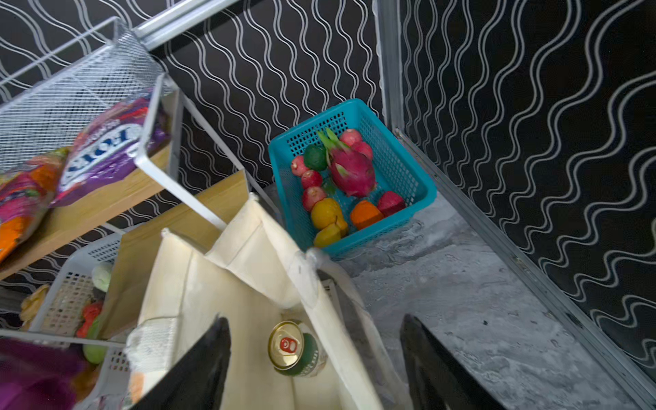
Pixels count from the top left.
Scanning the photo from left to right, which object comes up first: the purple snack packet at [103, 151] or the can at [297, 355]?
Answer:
The purple snack packet
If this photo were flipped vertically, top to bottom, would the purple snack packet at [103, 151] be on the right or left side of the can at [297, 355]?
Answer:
Left
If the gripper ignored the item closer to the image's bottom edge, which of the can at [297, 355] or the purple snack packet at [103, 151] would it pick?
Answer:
The purple snack packet
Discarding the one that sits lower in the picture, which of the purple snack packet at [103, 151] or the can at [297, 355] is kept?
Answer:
The purple snack packet
